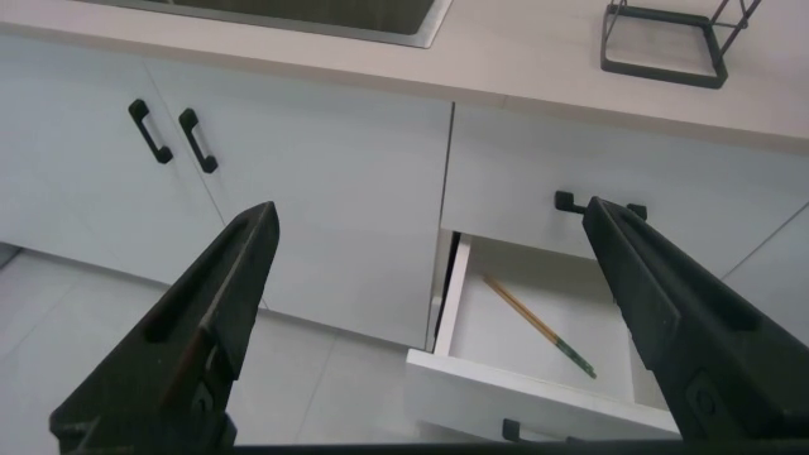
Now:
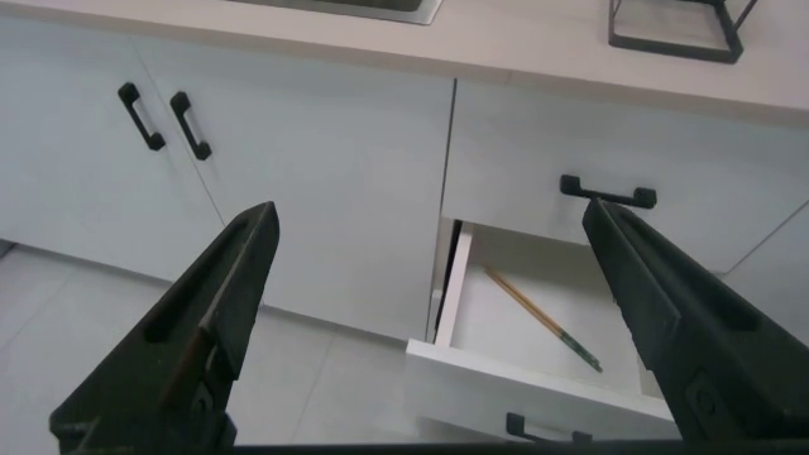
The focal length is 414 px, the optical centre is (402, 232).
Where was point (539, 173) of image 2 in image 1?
[534, 189]
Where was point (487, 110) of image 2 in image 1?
[484, 131]
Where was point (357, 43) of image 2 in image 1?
[360, 68]
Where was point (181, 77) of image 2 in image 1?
[190, 95]
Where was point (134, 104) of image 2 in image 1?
[144, 119]
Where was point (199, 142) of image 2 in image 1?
[206, 156]
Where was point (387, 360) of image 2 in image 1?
[387, 365]
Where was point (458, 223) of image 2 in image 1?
[456, 234]
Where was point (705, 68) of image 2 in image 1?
[692, 94]
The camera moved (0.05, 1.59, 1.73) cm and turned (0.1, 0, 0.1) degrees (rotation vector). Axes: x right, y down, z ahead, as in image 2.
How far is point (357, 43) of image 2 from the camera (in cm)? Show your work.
Match in image 1: (360, 68)
Lens distortion: small
With the camera's turn undone = (360, 68) rotated by (-0.1, 0, -0.1) degrees = (360, 69)
Shift in y = 69 - 43 = 26 px
Pixels from centre = 69 - 232 = -163 px
Depth = (focal length * move down - pixels from centre * move ahead) / shift = (414 * 1.59 - (-163) * 1.73) / 26 = (658.26 - (-281.99)) / 26 = 940.25 / 26 = 36.2 cm
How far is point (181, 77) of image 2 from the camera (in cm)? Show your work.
Match in image 1: (190, 95)
Lens distortion: small
With the camera's turn undone = (190, 95) rotated by (-0.1, 0, -0.1) degrees = (190, 96)
Shift in y = 96 - 77 = 19 px
Pixels from centre = 96 - 232 = -136 px
Depth = (focal length * move down - pixels from centre * move ahead) / shift = (414 * 1.59 - (-136) * 1.73) / 19 = (658.26 - (-235.28)) / 19 = 893.54 / 19 = 47.0 cm
